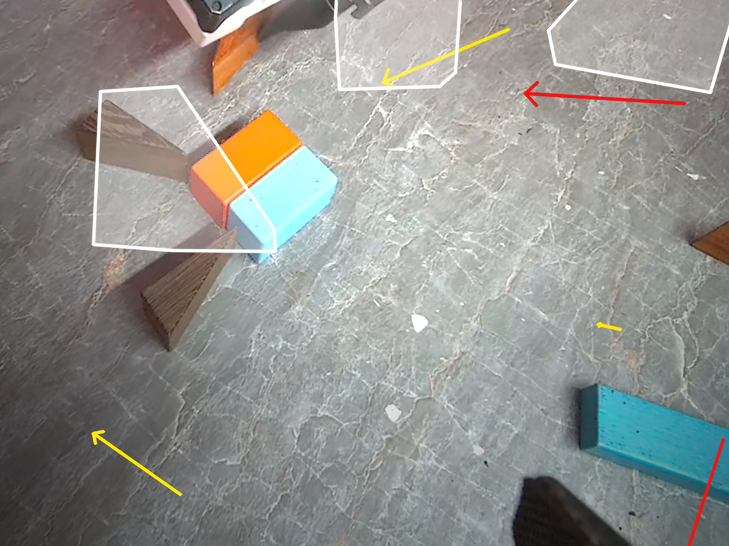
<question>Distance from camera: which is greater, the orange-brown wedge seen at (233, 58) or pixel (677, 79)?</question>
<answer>Pixel (677, 79).</answer>
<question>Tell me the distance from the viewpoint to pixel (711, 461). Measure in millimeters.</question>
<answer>~327 mm.</answer>
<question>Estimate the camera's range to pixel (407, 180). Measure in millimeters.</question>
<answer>~360 mm.</answer>
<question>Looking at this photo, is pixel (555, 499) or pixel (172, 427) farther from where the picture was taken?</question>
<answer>Pixel (172, 427).</answer>
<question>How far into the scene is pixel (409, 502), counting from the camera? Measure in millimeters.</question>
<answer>~294 mm.</answer>
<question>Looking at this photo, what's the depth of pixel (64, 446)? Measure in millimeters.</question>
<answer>~256 mm.</answer>
